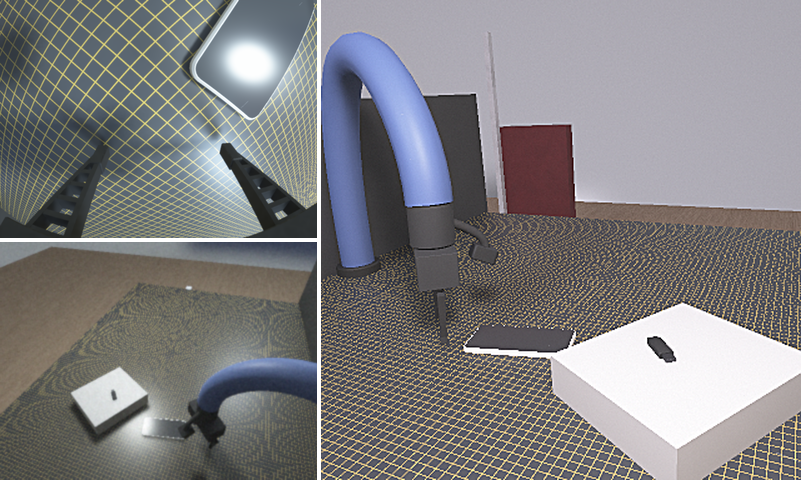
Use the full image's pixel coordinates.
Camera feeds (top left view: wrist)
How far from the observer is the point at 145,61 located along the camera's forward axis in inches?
3.71

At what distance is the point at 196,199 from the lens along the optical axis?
162 mm

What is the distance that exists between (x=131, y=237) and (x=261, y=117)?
26.0 cm

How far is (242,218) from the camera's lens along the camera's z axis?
212 mm

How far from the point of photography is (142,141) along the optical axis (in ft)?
0.39

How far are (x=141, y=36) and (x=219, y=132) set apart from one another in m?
0.10

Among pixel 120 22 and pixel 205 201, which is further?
pixel 205 201

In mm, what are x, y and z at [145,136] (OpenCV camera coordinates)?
(-10, 14, 118)

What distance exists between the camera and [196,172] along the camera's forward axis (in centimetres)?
14.1

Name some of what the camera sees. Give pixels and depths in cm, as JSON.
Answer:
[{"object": "phone", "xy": [251, 51], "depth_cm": 8.7}]

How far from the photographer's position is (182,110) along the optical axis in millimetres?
111

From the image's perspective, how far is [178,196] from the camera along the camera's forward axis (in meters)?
0.15

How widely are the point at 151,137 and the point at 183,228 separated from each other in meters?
0.18

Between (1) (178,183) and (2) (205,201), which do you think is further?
(2) (205,201)

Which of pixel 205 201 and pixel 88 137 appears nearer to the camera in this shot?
pixel 88 137

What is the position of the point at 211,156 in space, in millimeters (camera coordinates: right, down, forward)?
(49, 35, 133)

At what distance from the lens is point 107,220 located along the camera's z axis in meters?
0.17

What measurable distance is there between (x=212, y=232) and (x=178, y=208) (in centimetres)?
14.4
